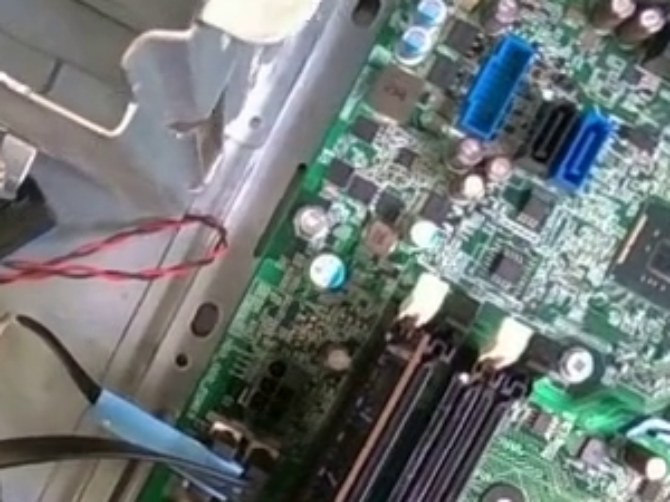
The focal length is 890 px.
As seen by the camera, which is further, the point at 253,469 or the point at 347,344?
the point at 347,344

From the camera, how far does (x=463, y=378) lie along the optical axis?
0.21 m

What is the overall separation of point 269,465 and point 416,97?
0.09 meters

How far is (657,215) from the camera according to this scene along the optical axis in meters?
0.22

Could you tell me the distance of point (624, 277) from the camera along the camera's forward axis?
218 millimetres

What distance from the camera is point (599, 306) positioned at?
218mm

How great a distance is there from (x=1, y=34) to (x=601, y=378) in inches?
6.61

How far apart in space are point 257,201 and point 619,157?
0.09 metres

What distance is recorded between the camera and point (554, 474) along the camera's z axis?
216mm

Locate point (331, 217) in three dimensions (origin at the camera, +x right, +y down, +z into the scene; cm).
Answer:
(-0.1, -0.7, 20.9)

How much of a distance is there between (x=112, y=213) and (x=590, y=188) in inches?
4.50

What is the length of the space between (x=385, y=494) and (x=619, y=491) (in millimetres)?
60

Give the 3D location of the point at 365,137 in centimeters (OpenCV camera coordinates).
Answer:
(0.6, -2.6, 21.0)

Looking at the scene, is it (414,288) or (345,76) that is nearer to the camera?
(414,288)

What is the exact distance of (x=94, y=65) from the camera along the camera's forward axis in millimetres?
217

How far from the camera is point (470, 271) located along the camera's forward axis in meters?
0.21

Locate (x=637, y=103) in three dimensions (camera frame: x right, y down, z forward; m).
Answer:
(0.071, -0.034, 0.220)

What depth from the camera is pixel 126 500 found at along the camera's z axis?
20.9 cm

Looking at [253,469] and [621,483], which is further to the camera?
[621,483]

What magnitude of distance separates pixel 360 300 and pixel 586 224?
0.186 feet

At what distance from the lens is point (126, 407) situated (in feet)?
0.61
